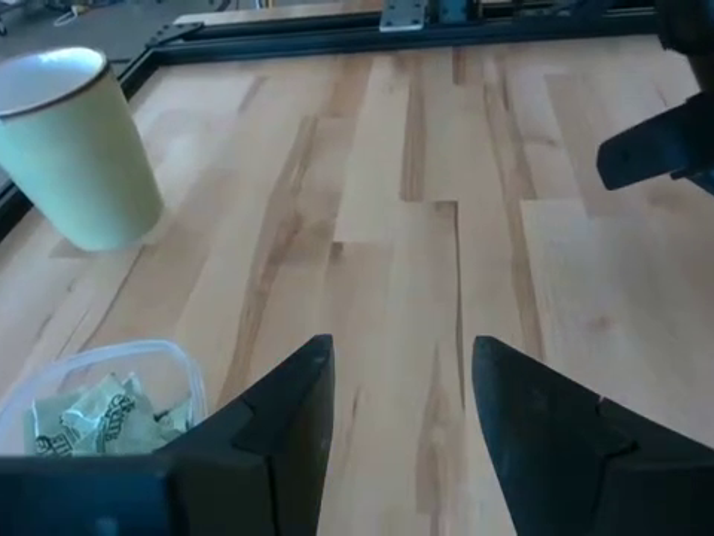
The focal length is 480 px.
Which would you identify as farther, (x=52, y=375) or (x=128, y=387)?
(x=52, y=375)

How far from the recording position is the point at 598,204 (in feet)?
1.094

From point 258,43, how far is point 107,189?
0.326 metres

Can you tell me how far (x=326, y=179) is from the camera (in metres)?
0.391

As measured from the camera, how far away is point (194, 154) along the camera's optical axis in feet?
1.448

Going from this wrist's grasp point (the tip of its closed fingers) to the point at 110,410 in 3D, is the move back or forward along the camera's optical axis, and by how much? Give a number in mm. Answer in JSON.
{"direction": "forward", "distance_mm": 92}

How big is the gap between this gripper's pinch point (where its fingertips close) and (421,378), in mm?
153

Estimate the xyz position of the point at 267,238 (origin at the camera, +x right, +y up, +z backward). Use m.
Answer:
(-0.065, 0.021, -0.349)

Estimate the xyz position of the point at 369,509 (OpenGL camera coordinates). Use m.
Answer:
(0.006, -0.108, -0.213)

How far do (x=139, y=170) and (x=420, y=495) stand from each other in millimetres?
286

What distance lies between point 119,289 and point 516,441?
0.312 metres

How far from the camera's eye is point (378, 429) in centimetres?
23.9

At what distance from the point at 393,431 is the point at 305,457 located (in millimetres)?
172

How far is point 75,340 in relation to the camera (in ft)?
0.989

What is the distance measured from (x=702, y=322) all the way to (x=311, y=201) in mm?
263

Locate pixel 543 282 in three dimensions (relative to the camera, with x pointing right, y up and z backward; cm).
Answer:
(11.3, -0.9, -29.1)

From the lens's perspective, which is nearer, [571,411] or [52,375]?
[571,411]

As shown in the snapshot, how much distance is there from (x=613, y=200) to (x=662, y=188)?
0.039 m

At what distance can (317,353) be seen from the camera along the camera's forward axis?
0.312 ft

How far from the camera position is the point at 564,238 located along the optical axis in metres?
0.315

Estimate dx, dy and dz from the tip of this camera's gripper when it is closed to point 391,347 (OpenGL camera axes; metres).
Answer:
(0.009, -0.025, -0.162)

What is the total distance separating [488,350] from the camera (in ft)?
0.321

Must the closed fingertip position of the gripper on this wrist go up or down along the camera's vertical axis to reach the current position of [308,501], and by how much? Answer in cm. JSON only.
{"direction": "down", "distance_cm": 1.8}

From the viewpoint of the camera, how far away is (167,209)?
0.387 metres

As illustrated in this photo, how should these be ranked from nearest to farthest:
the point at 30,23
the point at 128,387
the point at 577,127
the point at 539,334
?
the point at 128,387 < the point at 539,334 < the point at 577,127 < the point at 30,23

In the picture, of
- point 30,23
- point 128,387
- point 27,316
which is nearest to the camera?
point 128,387

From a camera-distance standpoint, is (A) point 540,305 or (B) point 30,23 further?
(B) point 30,23
